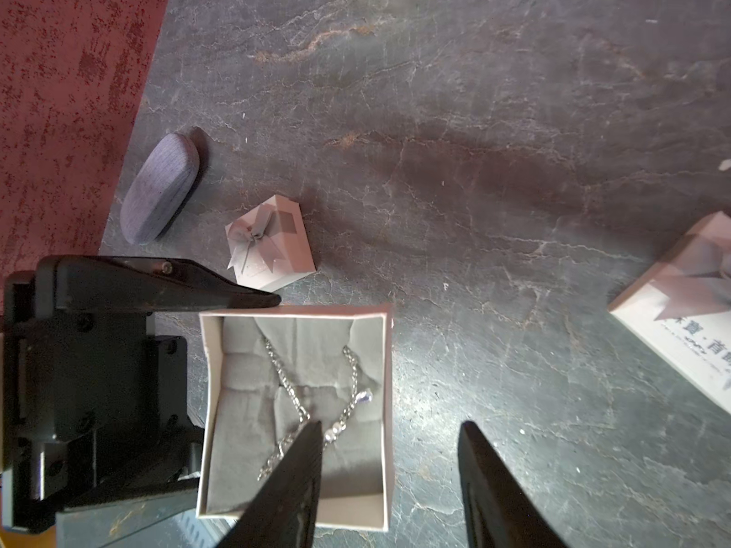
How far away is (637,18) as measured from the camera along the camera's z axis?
18.8 centimetres

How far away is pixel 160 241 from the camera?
0.45m

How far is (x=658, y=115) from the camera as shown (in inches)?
7.19

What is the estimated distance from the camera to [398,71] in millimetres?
274

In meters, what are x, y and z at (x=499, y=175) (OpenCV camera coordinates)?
(0.104, -0.071, 0.230)

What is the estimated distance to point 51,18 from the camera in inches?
17.37

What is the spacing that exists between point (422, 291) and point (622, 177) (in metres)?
0.16

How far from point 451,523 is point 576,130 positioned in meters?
0.29

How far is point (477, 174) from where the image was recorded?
0.782 ft

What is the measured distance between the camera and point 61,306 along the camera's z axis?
130 millimetres

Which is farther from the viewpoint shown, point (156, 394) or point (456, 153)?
point (456, 153)

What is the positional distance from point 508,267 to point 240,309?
18.6 cm

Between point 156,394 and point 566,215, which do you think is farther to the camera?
point 566,215

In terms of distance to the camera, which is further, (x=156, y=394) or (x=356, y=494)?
(x=156, y=394)

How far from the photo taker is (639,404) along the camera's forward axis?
186mm

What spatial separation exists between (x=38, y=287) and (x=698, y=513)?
354 mm

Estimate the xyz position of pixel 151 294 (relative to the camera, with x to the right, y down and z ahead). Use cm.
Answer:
(-8.9, 0.8, 13.5)

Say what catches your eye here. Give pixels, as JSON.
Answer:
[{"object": "grey glasses case", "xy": [159, 190]}]
